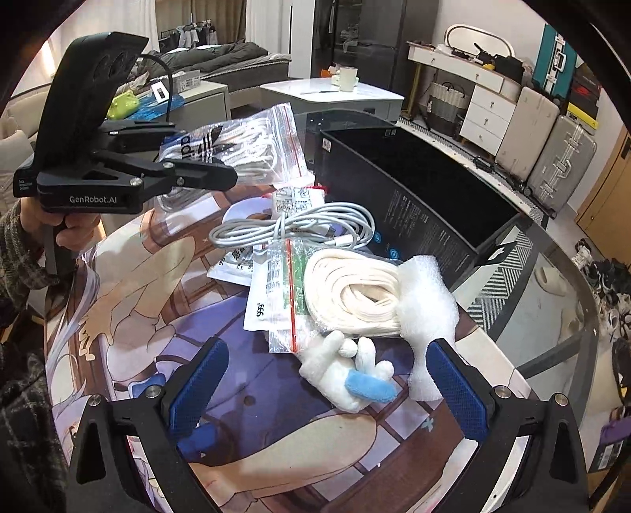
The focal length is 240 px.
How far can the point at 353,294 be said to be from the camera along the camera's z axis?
152 millimetres

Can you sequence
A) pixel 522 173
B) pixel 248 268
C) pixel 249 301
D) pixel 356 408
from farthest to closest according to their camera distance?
pixel 522 173, pixel 248 268, pixel 249 301, pixel 356 408

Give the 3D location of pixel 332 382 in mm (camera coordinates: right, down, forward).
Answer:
(3, 62, 127)

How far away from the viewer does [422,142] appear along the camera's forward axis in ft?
0.748

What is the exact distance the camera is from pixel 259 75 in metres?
1.278

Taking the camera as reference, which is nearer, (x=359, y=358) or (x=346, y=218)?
(x=359, y=358)

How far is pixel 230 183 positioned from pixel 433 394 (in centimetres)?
18.6

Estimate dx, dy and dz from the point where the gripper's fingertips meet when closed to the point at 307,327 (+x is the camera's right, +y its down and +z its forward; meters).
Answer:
(-0.012, -0.005, 0.008)

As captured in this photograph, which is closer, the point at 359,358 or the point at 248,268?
the point at 359,358

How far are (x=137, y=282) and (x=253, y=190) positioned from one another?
15.9 centimetres

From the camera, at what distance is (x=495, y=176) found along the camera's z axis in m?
1.297

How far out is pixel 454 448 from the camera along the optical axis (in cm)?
11.8

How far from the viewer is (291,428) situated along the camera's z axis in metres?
0.126

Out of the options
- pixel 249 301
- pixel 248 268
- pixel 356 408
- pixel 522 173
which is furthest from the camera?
pixel 522 173

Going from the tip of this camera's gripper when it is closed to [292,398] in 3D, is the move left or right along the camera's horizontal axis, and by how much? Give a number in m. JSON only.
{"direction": "left", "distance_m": 0.023}

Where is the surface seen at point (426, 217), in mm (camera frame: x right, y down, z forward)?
(64, -36, 145)

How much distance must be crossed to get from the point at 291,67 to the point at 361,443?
12.040ft

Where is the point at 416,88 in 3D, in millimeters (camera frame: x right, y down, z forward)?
(812, -1670, 1611)

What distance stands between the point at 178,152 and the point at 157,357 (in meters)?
0.155

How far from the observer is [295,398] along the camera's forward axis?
138 mm

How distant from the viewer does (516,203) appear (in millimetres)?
1125

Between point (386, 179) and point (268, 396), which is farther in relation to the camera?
point (386, 179)

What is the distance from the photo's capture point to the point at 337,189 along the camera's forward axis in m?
0.215

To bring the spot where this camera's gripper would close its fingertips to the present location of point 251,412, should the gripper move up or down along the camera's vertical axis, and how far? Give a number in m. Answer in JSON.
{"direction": "down", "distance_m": 0.051}

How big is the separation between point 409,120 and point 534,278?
64.89 inches

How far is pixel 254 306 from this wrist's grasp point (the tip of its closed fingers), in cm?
5.1

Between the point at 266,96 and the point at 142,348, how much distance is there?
129.0 centimetres
